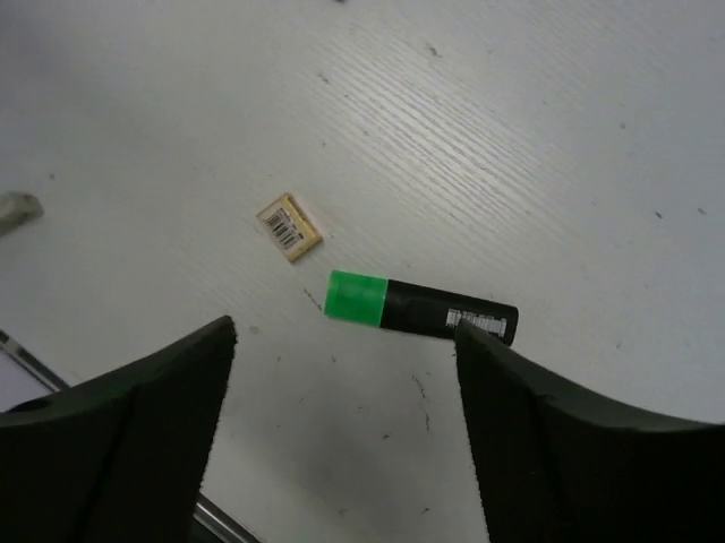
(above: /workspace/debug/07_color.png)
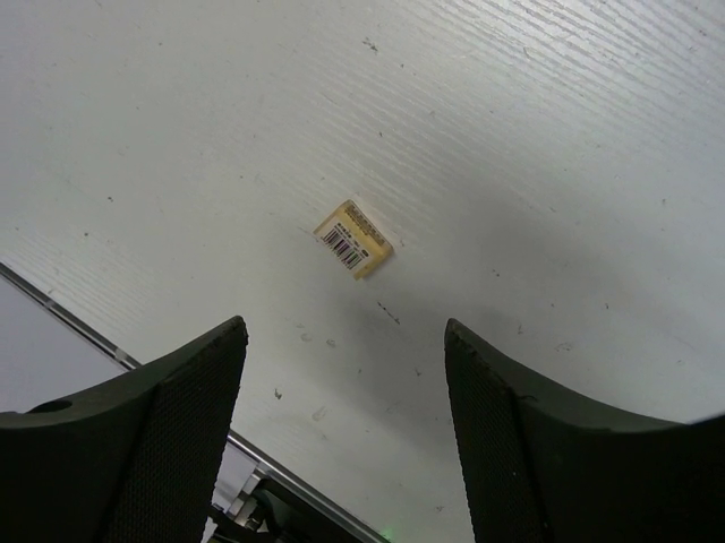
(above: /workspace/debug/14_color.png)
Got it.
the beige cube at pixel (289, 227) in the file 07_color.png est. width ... 2.3cm
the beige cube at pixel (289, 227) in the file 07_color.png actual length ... 3.3cm
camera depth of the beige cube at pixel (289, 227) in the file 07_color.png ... 24.5cm
